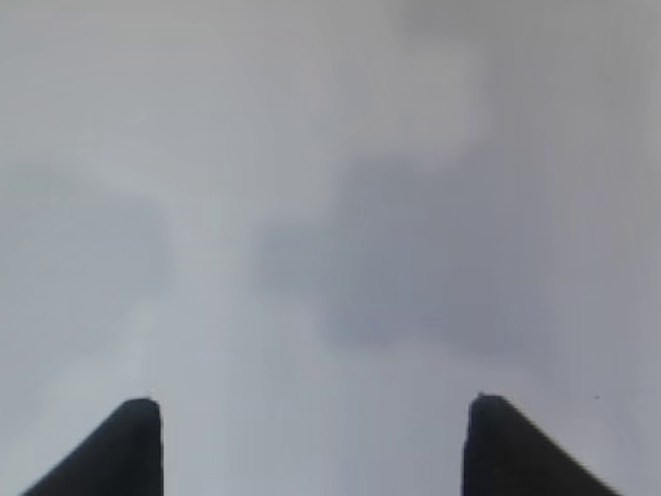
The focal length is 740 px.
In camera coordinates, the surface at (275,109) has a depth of 10 inches.
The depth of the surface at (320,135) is 10 inches.
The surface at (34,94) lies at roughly 9 inches from the camera.
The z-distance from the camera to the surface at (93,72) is 10 inches.
